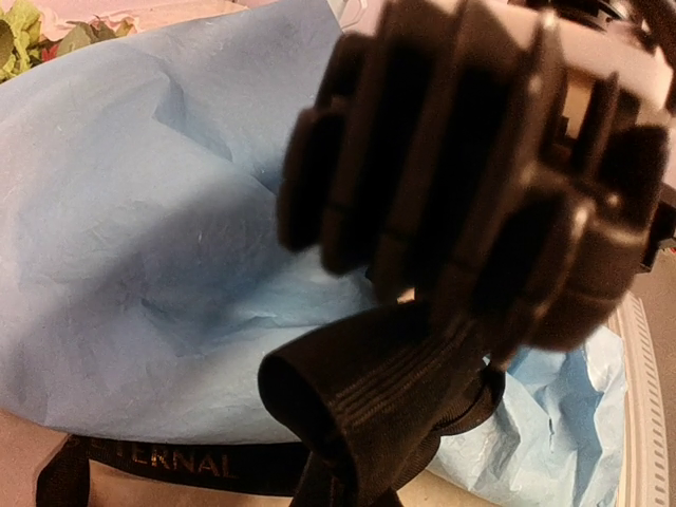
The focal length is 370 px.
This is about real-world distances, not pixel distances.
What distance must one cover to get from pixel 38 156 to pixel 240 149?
0.283ft

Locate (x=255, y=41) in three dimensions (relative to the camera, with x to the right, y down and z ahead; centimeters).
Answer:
(-3.9, -10.0, 15.3)

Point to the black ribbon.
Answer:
[359, 413]

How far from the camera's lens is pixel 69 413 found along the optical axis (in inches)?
3.50

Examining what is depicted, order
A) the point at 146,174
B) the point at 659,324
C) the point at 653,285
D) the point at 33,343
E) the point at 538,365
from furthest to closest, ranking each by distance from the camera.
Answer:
the point at 653,285 > the point at 659,324 > the point at 538,365 > the point at 146,174 > the point at 33,343

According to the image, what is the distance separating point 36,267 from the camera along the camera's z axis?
9.8 centimetres

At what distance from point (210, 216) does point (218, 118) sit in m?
0.053

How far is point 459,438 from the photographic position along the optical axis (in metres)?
0.125

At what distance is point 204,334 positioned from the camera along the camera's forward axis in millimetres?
116

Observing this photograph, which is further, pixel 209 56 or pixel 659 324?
pixel 659 324

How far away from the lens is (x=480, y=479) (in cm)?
12.1

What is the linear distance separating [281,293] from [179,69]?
11.4 cm

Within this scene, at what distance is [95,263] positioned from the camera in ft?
0.351

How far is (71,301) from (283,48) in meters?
0.137

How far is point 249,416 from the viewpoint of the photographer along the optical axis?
10.7 cm

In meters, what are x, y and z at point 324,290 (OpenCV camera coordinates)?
(-0.005, 0.014, 0.139)

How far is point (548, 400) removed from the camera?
0.477ft

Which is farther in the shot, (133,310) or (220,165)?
(220,165)
